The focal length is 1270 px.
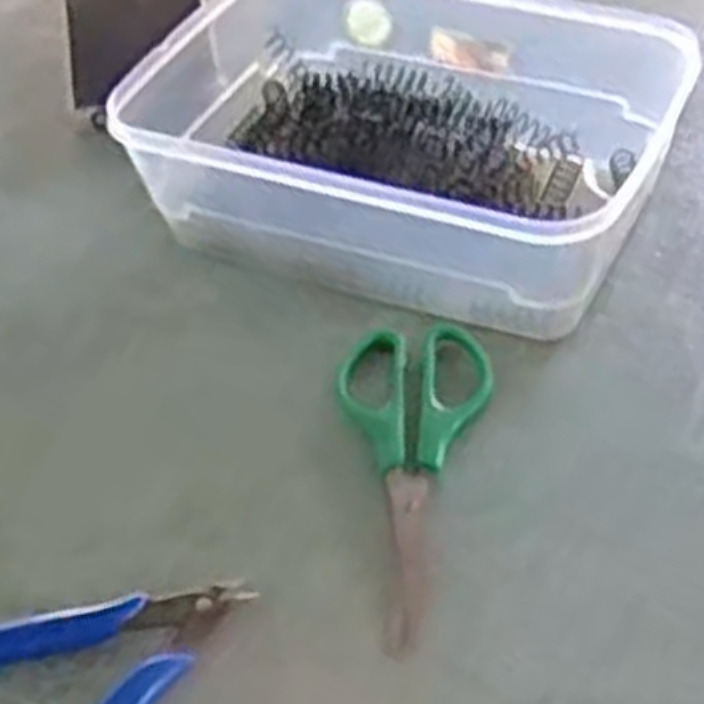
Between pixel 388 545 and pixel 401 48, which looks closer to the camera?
pixel 388 545

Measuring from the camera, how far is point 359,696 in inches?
16.40

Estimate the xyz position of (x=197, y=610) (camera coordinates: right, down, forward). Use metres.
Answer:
(-0.054, 0.090, 0.447)

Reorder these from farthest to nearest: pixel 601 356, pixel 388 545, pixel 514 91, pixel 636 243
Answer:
1. pixel 514 91
2. pixel 636 243
3. pixel 601 356
4. pixel 388 545

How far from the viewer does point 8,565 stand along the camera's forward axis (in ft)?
1.587

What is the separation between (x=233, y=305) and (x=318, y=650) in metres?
0.193

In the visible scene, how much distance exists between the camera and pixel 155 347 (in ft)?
1.836

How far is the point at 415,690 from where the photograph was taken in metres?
0.416

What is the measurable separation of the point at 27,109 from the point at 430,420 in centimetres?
32.8

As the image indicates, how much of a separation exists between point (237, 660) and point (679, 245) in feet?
0.897

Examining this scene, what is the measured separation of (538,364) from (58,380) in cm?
20.2

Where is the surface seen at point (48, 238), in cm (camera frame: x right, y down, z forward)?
(-14.5, -5.4, 62.7)

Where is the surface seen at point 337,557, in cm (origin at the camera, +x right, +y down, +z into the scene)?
(-0.5, 7.4, 46.0)

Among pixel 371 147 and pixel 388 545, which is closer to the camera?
pixel 388 545

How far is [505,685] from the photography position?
0.413 meters

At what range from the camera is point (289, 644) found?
435mm

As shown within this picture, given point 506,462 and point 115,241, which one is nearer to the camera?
point 506,462

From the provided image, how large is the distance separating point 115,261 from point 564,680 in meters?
0.308

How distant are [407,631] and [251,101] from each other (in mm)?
311

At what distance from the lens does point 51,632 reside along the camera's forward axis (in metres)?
0.450

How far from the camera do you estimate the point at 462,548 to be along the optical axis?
452 millimetres

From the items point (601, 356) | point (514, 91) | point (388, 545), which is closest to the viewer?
point (388, 545)

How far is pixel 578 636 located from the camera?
0.424m
